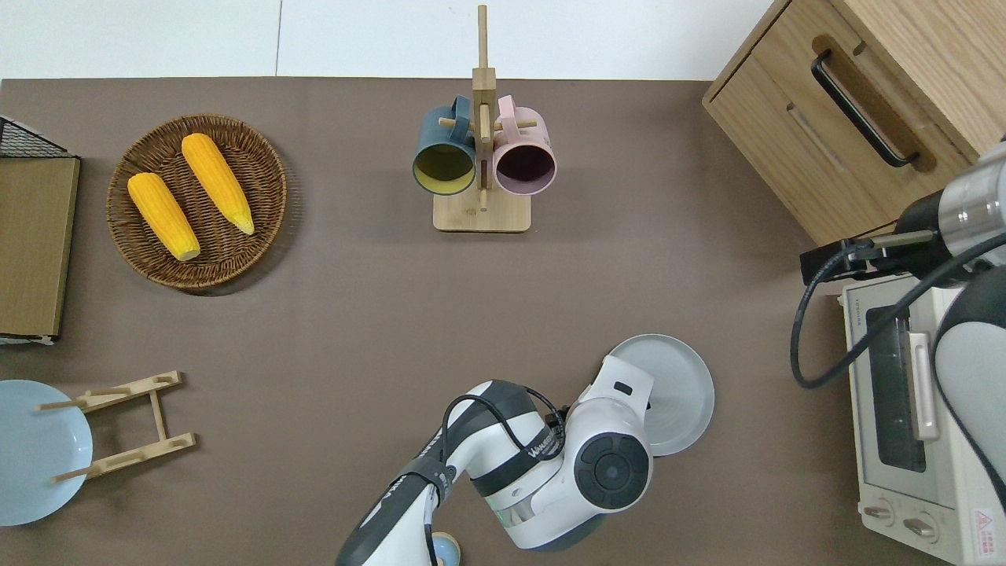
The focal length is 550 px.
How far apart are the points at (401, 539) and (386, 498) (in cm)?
4.6
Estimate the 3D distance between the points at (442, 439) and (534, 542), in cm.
13.9
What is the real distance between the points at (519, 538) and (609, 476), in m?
0.12
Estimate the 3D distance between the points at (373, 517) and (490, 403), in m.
0.15
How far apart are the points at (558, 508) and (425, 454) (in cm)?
13.6
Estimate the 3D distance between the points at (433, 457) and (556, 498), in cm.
12.3
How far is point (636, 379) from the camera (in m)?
0.64
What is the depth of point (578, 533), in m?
0.54
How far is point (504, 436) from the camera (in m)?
0.54
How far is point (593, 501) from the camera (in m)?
0.49
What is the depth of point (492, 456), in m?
0.54
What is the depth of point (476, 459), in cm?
54.2
